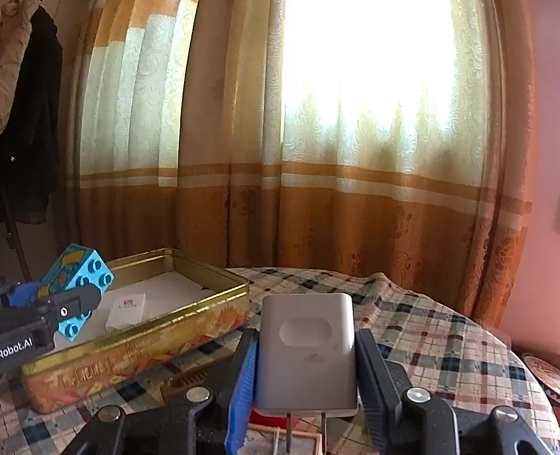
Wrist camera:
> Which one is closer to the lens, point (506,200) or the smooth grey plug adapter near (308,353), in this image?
The smooth grey plug adapter near (308,353)
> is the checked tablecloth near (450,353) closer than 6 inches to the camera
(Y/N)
N
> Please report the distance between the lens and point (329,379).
3.6 inches
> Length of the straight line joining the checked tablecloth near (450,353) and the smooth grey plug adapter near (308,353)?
10.7 inches
